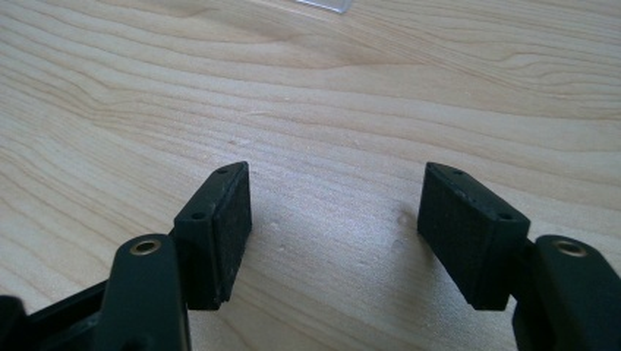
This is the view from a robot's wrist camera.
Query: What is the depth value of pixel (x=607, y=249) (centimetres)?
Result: approx. 10.8 cm
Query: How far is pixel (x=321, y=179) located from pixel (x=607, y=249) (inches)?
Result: approx. 3.9 in
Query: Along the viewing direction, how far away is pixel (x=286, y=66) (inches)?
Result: approx. 5.8 in
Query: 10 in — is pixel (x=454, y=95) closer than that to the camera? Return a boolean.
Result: true
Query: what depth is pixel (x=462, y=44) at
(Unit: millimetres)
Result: approx. 156 mm
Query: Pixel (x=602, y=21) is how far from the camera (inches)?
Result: approx. 6.5 in
